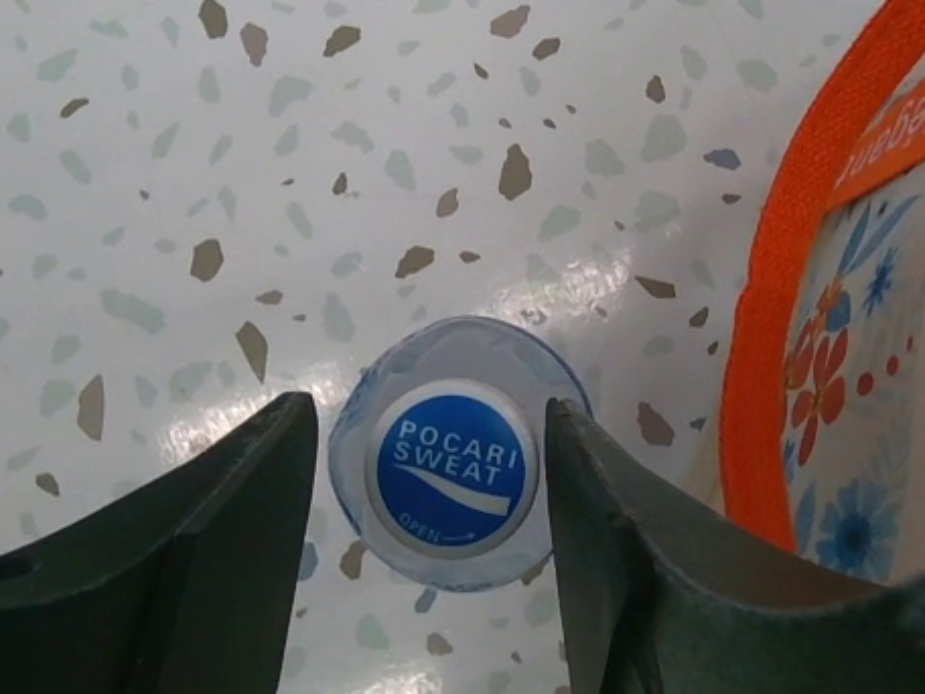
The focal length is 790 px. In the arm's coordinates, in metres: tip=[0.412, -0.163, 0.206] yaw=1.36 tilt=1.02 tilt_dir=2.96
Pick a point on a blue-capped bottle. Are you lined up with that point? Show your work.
Blue-capped bottle: at (439, 433)
Spot straight below the gripper: (428, 413)
Offset right in the image ≈ 0.004 m
Offset up in the image ≈ -0.004 m
Image right, in the arm's axes = (cos(yaw), sin(yaw)) = (cos(1.36), sin(1.36)) = (0.209, 0.978)
Image up, in the arm's axes = (-sin(yaw), cos(yaw)) = (-0.978, 0.209)
Move = offset right × image right + offset up × image up = 0.004 × (0.209, 0.978) + (-0.004) × (-0.978, 0.209) = (0.005, 0.003) m
Target = tip + move = (0.412, -0.163) + (0.005, 0.003) = (0.417, -0.160) m
Distance to move = √(0.005² + 0.003²) = 0.006 m
Lined up (within 0.02 m)? 0.006 < 0.02, so yes
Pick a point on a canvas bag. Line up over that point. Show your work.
Canvas bag: at (915, 406)
Spot straight below the gripper: (428, 413)
Offset right in the image ≈ 0.109 m
Offset up in the image ≈ 0.001 m
Image right, in the arm's axes = (cos(yaw), sin(yaw)) = (cos(1.36), sin(1.36)) = (0.209, 0.978)
Image up, in the arm's axes = (-sin(yaw), cos(yaw)) = (-0.978, 0.209)
Move = offset right × image right + offset up × image up = 0.109 × (0.209, 0.978) + 0.001 × (-0.978, 0.209) = (0.022, 0.107) m
Target = tip + move = (0.412, -0.163) + (0.022, 0.107) = (0.434, -0.056) m
Distance to move = √(0.022² + 0.107²) = 0.109 m
Lined up to begin with (within 0.02 m)? 0.109 ≥ 0.02, so no
